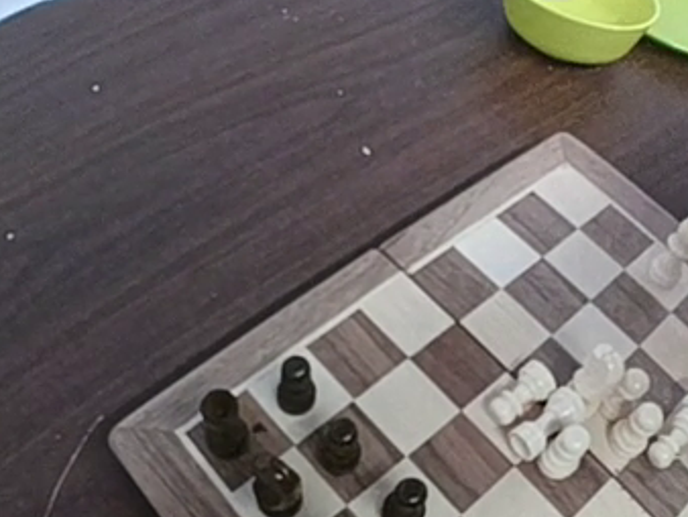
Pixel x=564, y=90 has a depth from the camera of 43cm.
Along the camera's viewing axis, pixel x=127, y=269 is 33cm out.
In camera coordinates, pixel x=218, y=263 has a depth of 33cm.
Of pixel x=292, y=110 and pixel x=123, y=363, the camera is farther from pixel x=292, y=110.
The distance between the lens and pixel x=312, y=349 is 28cm.
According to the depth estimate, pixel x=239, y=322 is 31cm from the camera.
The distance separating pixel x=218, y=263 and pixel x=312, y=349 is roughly 8cm.
